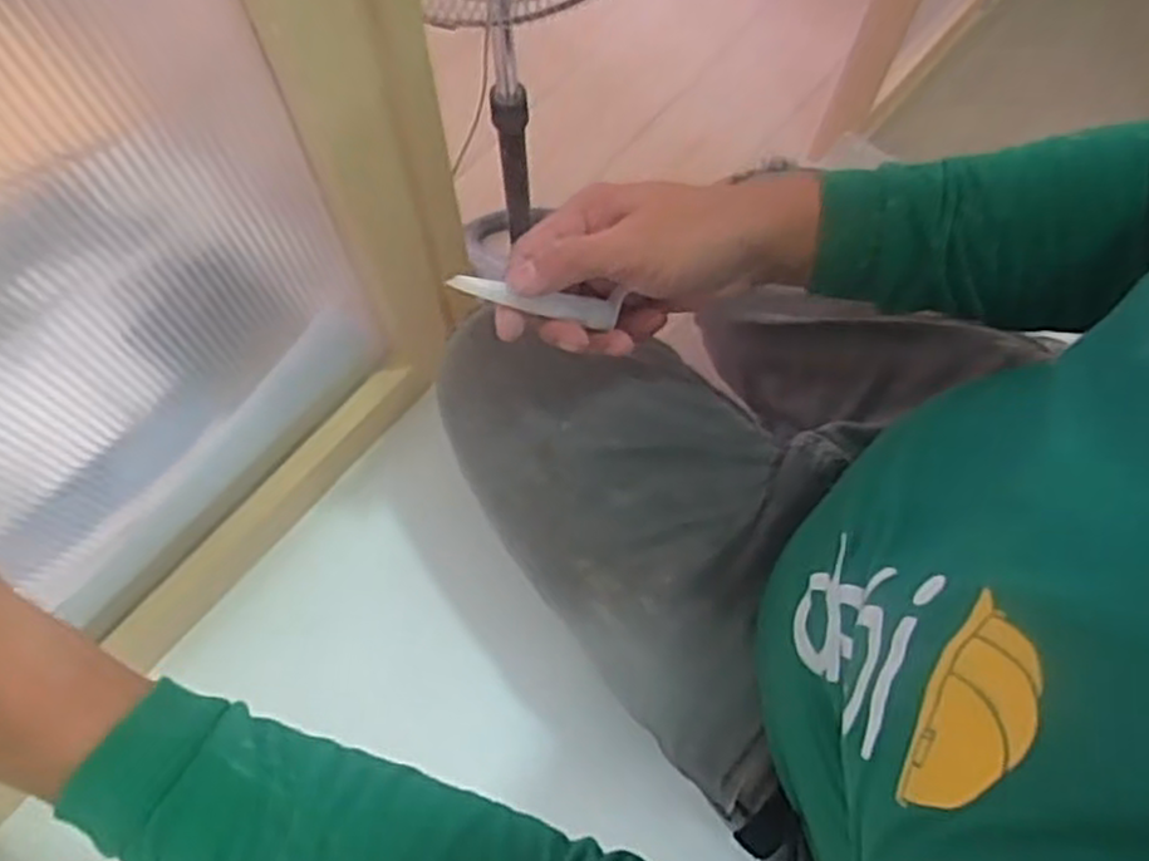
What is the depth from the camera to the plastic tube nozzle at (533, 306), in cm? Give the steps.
Edges: (447, 286), (621, 306)
True size across the view ≈ 9.3 cm
Size in pixels = sqrt((621 - 447)^2 + (306 - 286)^2) = 175 px
Focal length ≈ 910 px
Distance = focal length * true size / size in pixels = 910 * 9.3 / 175 = 48.4 cm
